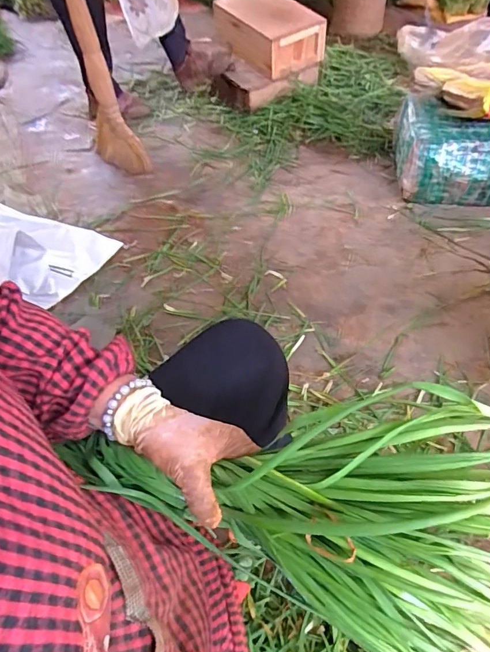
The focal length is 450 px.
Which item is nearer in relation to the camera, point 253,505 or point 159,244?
point 253,505

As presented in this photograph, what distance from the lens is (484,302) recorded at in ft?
3.961

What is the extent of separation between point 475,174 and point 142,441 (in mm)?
1450

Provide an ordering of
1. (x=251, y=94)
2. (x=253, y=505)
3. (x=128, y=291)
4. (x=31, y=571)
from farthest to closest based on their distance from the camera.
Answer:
(x=251, y=94), (x=128, y=291), (x=253, y=505), (x=31, y=571)

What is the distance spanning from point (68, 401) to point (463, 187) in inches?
56.91

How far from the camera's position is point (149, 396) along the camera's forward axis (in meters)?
0.391

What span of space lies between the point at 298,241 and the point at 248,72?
83.3 cm

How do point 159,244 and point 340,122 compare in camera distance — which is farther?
point 340,122

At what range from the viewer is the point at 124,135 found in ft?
5.550

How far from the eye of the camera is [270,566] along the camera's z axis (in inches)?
29.37

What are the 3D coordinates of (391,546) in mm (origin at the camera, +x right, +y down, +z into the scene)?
(105, 158, 285)

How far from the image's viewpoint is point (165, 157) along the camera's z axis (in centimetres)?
173.7

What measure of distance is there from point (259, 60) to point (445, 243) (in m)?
0.957

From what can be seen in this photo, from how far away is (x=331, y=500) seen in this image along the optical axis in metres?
0.315

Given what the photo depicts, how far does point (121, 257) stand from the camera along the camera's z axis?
1.374 m

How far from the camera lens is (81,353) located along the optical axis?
0.397 meters

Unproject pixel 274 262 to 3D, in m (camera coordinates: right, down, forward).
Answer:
(0.093, -0.165, 1.330)

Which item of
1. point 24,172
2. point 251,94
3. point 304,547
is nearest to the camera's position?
point 304,547

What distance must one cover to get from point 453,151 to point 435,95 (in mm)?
247

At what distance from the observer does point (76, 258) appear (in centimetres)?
135.6

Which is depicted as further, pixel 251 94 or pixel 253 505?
pixel 251 94

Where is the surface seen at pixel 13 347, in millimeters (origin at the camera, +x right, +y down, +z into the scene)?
(-184, 24, 389)

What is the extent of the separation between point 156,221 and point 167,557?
1244 millimetres
